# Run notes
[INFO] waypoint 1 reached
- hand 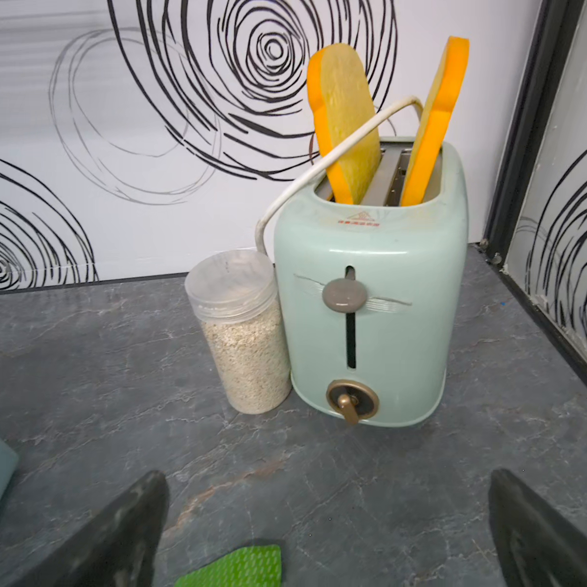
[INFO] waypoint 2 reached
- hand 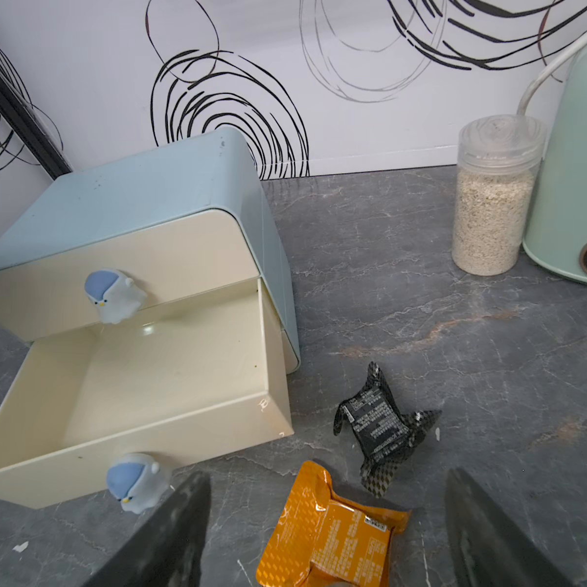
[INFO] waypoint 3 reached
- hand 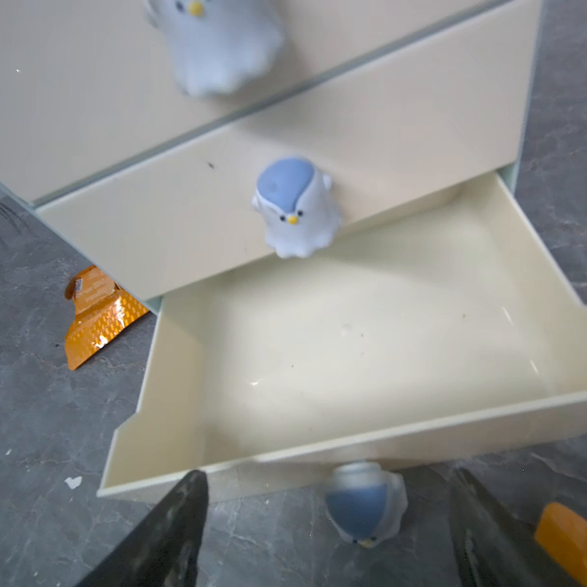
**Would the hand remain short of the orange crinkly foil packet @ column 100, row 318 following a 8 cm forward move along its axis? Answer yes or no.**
Yes.

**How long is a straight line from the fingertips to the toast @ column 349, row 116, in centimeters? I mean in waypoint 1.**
23.8 cm.

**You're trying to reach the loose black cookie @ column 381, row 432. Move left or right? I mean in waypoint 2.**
Right.

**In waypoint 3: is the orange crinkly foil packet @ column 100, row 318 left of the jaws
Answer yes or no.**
Yes.

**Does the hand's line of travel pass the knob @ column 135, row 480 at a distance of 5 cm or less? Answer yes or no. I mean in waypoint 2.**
No.

